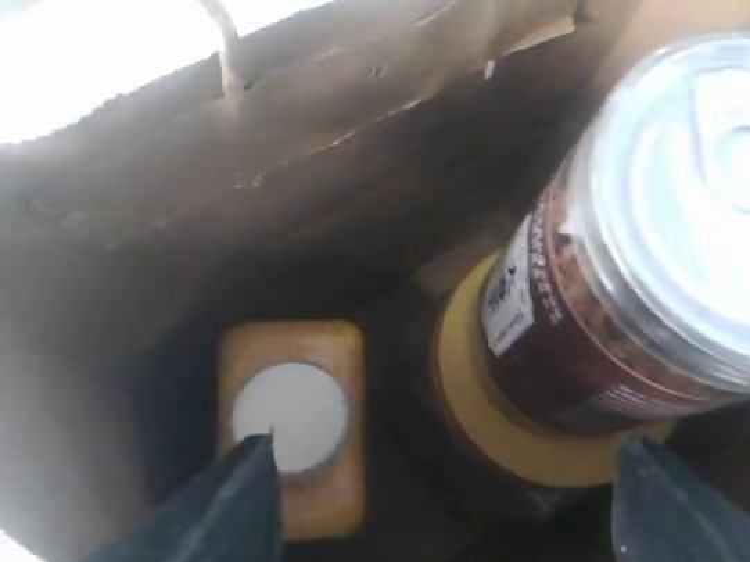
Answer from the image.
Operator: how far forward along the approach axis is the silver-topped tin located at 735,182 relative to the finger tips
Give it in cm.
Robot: 3.2 cm.
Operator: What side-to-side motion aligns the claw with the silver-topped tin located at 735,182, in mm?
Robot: Right: 55 mm.
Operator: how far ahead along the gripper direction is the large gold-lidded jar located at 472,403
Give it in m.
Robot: 0.104 m.
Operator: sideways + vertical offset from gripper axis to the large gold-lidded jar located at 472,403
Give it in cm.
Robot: Right: 0.9 cm, down: 4.1 cm.
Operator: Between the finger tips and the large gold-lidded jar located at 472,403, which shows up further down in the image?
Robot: The finger tips.
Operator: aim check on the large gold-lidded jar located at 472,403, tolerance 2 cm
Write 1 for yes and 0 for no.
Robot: 0
